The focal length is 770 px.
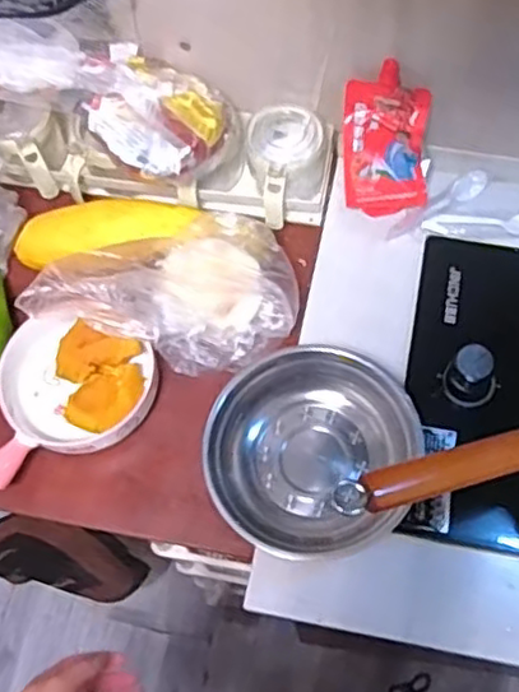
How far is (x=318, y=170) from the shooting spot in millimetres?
840

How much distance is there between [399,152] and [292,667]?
3.036 ft

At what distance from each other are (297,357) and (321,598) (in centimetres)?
22.6

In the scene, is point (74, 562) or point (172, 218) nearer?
point (172, 218)

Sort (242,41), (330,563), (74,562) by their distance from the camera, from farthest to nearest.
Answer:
1. (74,562)
2. (242,41)
3. (330,563)

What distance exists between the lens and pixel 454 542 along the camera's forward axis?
0.710m

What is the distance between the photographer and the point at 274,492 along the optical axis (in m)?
0.745

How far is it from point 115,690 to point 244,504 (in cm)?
18.6

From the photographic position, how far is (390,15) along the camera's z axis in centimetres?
70.2

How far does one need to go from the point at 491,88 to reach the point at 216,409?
0.498 metres

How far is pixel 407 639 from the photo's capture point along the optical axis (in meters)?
0.680

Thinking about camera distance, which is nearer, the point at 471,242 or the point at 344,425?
the point at 344,425

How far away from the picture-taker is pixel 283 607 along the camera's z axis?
0.705 meters

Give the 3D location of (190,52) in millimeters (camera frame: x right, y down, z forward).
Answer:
(-69, -298, 792)

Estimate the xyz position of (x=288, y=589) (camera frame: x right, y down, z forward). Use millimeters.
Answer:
(28, 223, 708)

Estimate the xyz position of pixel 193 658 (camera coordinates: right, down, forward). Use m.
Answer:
(-0.114, 0.546, 1.357)

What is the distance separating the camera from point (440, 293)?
80.4 cm

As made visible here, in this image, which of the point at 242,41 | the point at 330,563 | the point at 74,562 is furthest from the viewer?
the point at 74,562

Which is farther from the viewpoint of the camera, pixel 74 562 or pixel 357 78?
pixel 74 562

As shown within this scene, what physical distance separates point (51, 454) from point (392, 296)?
0.382 metres

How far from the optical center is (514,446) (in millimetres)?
576

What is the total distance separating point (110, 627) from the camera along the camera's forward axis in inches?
54.18

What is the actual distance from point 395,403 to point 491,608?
0.201 m
